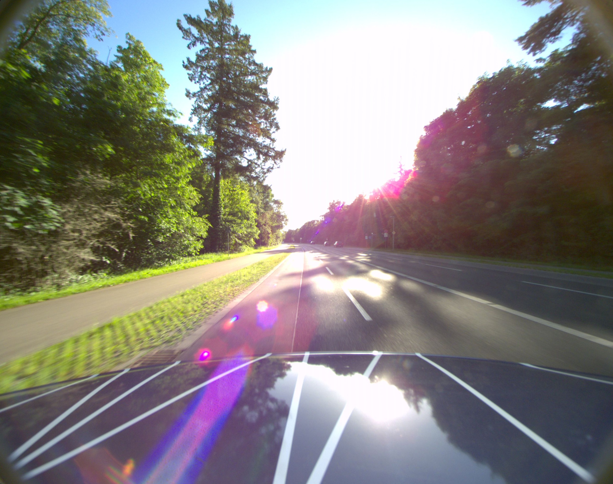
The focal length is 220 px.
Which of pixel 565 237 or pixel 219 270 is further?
pixel 565 237

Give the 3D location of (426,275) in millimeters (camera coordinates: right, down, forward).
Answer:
(5365, 1389, 9684)

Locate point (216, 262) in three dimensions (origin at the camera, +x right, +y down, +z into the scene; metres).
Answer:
(-7.20, 1.40, 16.93)

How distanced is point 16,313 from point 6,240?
233 cm

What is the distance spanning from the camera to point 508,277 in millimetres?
8520

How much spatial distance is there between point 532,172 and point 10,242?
2444cm

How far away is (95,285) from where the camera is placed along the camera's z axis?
26.6 ft

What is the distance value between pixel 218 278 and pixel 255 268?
310 centimetres

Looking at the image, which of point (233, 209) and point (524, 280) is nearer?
point (524, 280)

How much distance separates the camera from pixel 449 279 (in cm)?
858

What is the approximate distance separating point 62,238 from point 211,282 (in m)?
5.13

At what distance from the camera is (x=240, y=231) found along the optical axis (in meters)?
24.3

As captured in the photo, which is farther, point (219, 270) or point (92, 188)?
point (219, 270)

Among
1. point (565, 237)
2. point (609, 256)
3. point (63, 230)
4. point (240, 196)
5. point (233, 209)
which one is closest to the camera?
point (63, 230)

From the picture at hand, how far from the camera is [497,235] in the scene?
17.7 meters

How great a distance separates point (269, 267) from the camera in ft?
45.9

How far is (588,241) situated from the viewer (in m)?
12.3

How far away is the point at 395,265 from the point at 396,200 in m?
28.8

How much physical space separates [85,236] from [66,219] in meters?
0.72

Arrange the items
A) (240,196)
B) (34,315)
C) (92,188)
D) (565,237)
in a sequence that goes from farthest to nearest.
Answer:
(240,196)
(565,237)
(92,188)
(34,315)

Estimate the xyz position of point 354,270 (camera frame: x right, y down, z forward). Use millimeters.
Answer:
(2620, 1453, 11969)

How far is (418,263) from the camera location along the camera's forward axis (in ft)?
46.3

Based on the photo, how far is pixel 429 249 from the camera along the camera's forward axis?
28.2 m
